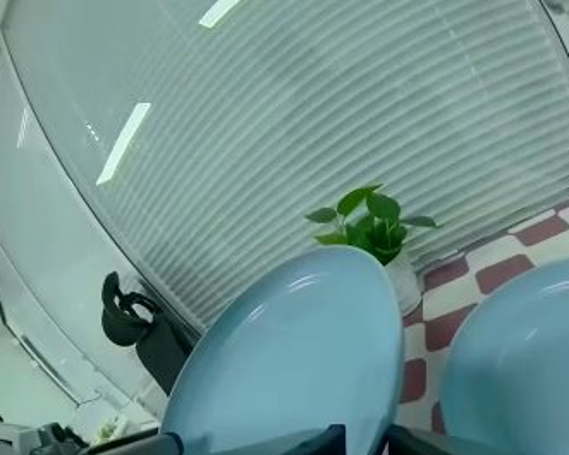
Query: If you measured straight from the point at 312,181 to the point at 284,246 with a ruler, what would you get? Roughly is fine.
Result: Just about 16 cm.
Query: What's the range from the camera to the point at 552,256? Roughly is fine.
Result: The camera is 23 cm from the point at 552,256.
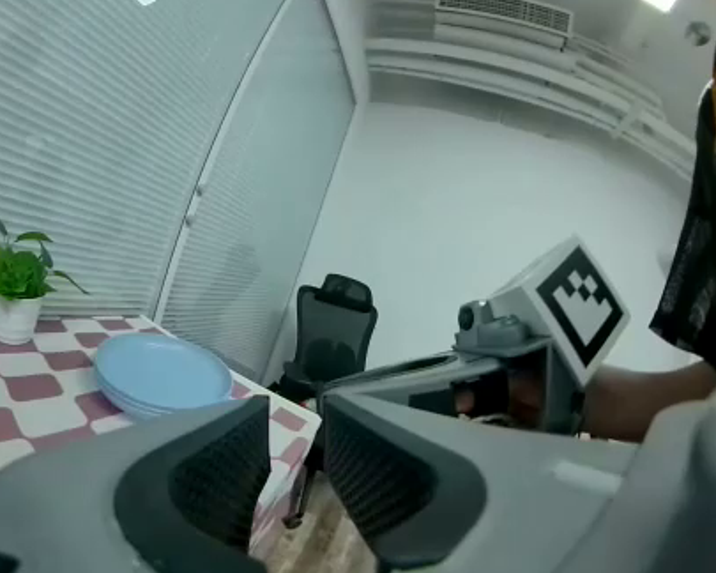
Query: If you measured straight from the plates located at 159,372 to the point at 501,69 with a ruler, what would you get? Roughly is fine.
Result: Just about 244 cm.
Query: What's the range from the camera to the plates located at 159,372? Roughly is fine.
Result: The camera is 41 cm from the plates located at 159,372.
